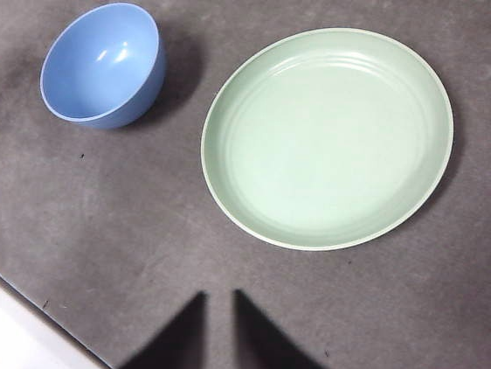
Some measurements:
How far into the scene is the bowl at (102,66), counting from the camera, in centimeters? Relative to the camera, the bowl at (102,66) sits at a depth of 44.6 cm.
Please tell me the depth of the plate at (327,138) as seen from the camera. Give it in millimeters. The plate at (327,138) is at a depth of 346 mm.
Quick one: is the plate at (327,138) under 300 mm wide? yes
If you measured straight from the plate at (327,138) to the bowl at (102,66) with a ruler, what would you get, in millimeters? The estimated distance from the bowl at (102,66) to the plate at (327,138) is 266 mm.
